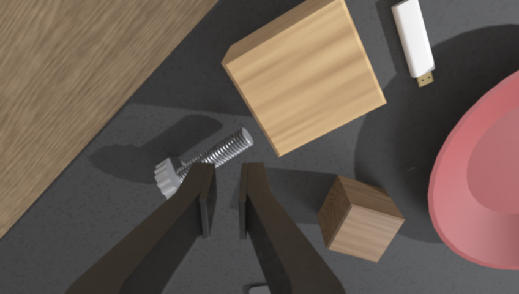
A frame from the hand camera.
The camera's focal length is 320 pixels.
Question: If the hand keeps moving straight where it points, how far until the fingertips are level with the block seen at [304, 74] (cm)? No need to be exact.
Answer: roughly 3 centimetres

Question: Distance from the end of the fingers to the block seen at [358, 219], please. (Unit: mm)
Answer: roughly 99 millimetres

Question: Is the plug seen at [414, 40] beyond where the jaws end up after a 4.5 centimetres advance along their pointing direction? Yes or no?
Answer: yes

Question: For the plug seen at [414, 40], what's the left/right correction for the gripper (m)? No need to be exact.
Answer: 0.09 metres right

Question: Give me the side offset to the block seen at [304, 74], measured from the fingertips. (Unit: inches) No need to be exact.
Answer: 1 inch right

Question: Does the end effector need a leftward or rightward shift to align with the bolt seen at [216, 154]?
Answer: left

